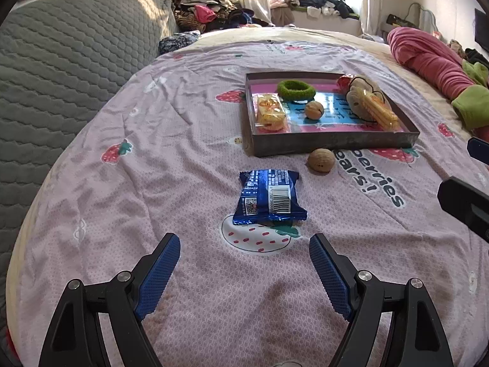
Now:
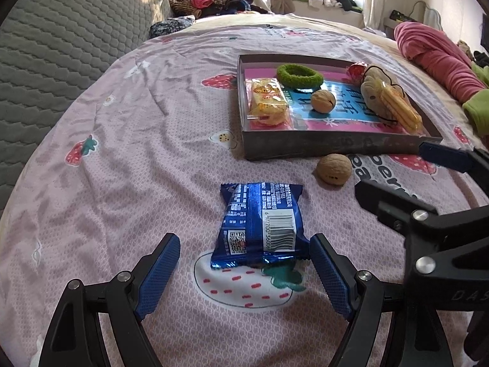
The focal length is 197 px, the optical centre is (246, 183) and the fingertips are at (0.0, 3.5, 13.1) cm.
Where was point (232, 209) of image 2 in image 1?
[248, 185]
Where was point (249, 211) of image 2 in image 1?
[260, 186]
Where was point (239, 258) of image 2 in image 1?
[252, 217]
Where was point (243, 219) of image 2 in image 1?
[255, 191]
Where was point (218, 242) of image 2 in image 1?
[238, 206]
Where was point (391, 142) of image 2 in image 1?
[371, 138]
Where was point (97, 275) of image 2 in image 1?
[142, 240]
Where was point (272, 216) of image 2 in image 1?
[275, 189]
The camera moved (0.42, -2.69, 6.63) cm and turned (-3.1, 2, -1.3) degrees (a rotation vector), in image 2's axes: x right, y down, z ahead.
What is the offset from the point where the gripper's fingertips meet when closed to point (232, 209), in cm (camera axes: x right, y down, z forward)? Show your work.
Same point in image 1: (248, 185)
Lens distortion: small
With the camera's turn undone = (248, 185) rotated by (3.1, -2, 1.3) degrees = (241, 174)
Parallax in y = 174 - 209 = -35 px
Pixels from centre = 174 - 183 = -9 px
Depth = (focal length × move down - pixels from centre × move ahead) / parallax = (197 × (-2.69) - (-9) × 6.63) / (-35) = (-529.93 - (-59.67)) / (-35) = -470.26 / (-35) = 13.4 cm
Right of the camera = (x - centre x) × depth / focal length = (232 - 246) × 13.4 / 197 = -1.0 cm
Down from the camera = (y - centre y) × depth / focal length = (209 - 183) × 13.4 / 197 = 1.8 cm
Offset = (right, down, depth) - fingertips = (-1.0, 1.8, 13.4) - (0.0, 3.5, 13.1) = (-1.0, -1.7, 0.3) cm
Would closing now pinch that exact spot? maybe
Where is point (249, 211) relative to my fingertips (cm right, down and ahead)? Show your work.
Same point in image 1: (260, 186)
Lens distortion: small
With the camera's turn undone = (260, 186) rotated by (3.1, -2, 1.3) degrees = (253, 176)
Parallax in y = 176 - 211 = -35 px
Pixels from centre = 176 - 183 = -7 px
Depth = (focal length × move down - pixels from centre × move ahead) / parallax = (197 × (-2.69) - (-7) × 6.63) / (-35) = (-529.93 - (-46.41)) / (-35) = -483.52 / (-35) = 13.8 cm
Right of the camera = (x - centre x) × depth / focal length = (249 - 246) × 13.8 / 197 = 0.2 cm
Down from the camera = (y - centre y) × depth / focal length = (211 - 183) × 13.8 / 197 = 2.0 cm
Offset = (right, down, depth) - fingertips = (0.2, 2.0, 13.8) - (0.0, 3.5, 13.1) = (0.2, -1.5, 0.7) cm
Would closing now pinch that exact spot? maybe
